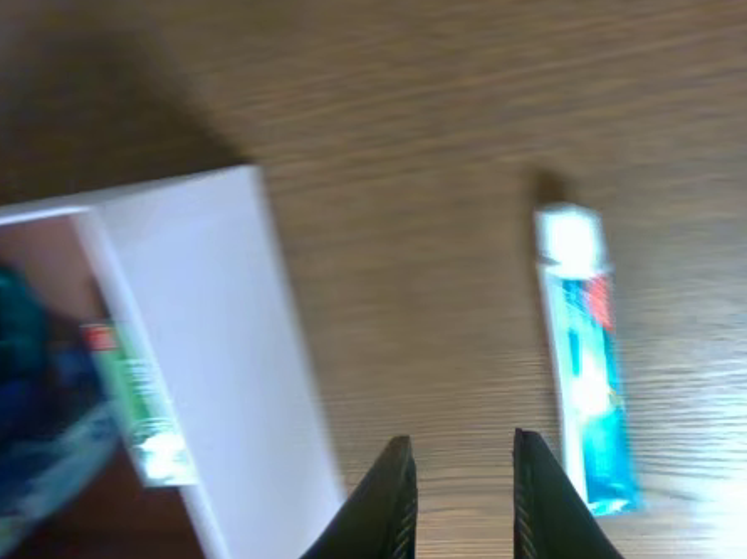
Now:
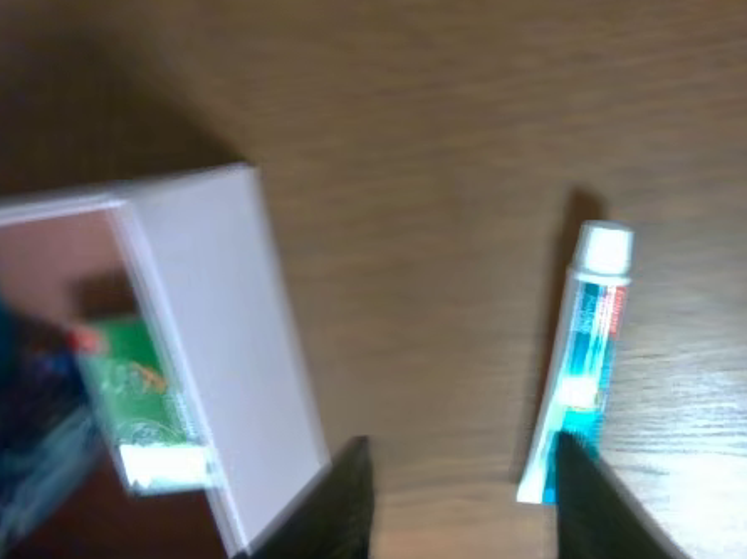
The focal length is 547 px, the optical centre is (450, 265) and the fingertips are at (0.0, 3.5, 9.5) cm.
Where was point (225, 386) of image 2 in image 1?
[207, 391]
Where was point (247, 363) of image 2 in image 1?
[237, 366]
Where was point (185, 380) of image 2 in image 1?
[158, 386]
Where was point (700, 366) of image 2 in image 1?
[736, 386]
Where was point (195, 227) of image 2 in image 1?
[176, 232]
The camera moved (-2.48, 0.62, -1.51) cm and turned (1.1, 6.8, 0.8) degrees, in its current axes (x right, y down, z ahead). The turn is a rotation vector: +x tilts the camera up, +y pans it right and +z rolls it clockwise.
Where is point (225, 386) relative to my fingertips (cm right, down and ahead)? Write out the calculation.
Match in image 1: (207, 391)
Lens distortion: small
With the camera's turn undone = (207, 391) rotated by (-1.1, -6.8, -0.8) degrees = (125, 415)
Disparity in x = 125 − 225 = -100 px
Pixels from centre = 125 − 450 = -325 px
Depth = (focal length × move right − pixels from centre × move ahead) ÷ disparity = (547 × (-2.48) − (-325) × (-1.51)) ÷ (-100) = (-1356.56 − 490.75) ÷ (-100) = -1847.31 ÷ (-100) = 18.5 cm
Right of the camera = (x − centre x) × depth ÷ focal length = (225 − 450) × 18.5 ÷ 547 = -7.6 cm
Down from the camera = (y − centre y) × depth ÷ focal length = (386 − 265) × 18.5 ÷ 547 = 4.1 cm
From the fingertips = (right, down, depth) − fingertips = (-7.6, 4.1, 18.5) − (0.0, 3.5, 9.5) = (-7.6, 0.6, 9.0) cm
Is that point where the fingertips would close? no
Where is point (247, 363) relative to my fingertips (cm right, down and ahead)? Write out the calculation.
Match in image 1: (237, 366)
Lens distortion: small
With the camera's turn undone = (237, 366) rotated by (-1.1, -6.8, -0.8) degrees = (159, 387)
Disparity in x = 159 − 247 = -88 px
Pixels from centre = 159 − 450 = -291 px
Depth = (focal length × move right − pixels from centre × move ahead) ÷ disparity = (547 × (-2.48) − (-291) × (-1.51)) ÷ (-88) = (-1356.56 − 439.41) ÷ (-88) = -1795.97 ÷ (-88) = 20.4 cm
Right of the camera = (x − centre x) × depth ÷ focal length = (247 − 450) × 20.4 ÷ 547 = -7.6 cm
Down from the camera = (y − centre y) × depth ÷ focal length = (363 − 265) × 20.4 ÷ 547 = 3.7 cm
From the fingertips = (right, down, depth) − fingertips = (-7.6, 3.7, 20.4) − (0.0, 3.5, 9.5) = (-7.6, 0.2, 10.9) cm
Is that point where the fingertips would close? no
